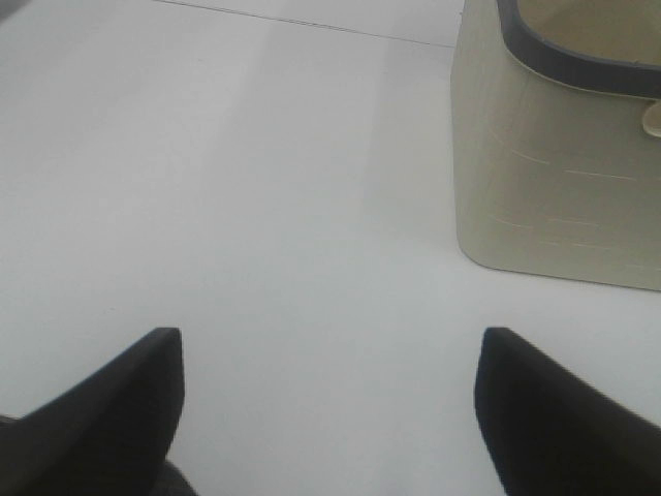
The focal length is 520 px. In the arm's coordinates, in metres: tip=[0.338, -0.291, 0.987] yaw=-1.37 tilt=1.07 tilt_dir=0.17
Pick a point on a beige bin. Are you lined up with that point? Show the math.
Beige bin: at (556, 80)
Spot straight below the gripper: below the picture
Error right in the picture: about 0.132 m
Error up in the picture: about 0.196 m
Picture right, in the arm's axes = (cos(yaw), sin(yaw)) = (cos(-1.37), sin(-1.37)) = (0.199, -0.980)
Picture up, in the arm's axes = (-sin(yaw), cos(yaw)) = (0.980, 0.199)
Move = error right * picture right + error up * picture up = 0.132 * (0.199, -0.980) + 0.196 * (0.980, 0.199) = (0.218, -0.090) m
Target = tip + move = (0.338, -0.291) + (0.218, -0.090) = (0.556, -0.381) m
Distance to move = sqrt(0.218^2 + (-0.090)^2) = 0.236 m
Lined up (within 0.02 m)? 0.236 >= 0.02, so no
